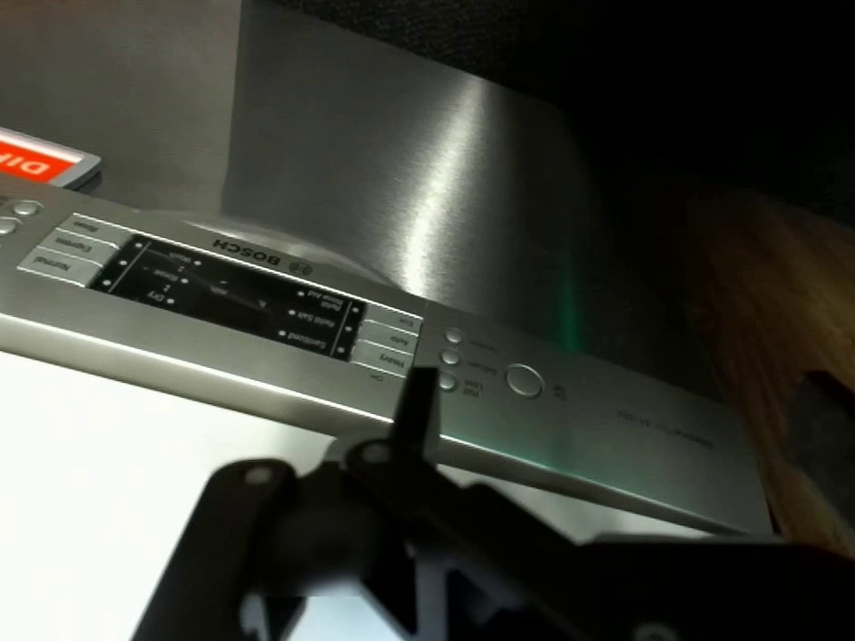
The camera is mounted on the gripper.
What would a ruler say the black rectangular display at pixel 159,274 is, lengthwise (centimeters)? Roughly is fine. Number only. 12
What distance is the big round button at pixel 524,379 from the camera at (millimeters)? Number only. 345
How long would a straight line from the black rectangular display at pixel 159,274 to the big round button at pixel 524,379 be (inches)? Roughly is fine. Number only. 7
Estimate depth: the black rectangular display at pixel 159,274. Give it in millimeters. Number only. 314
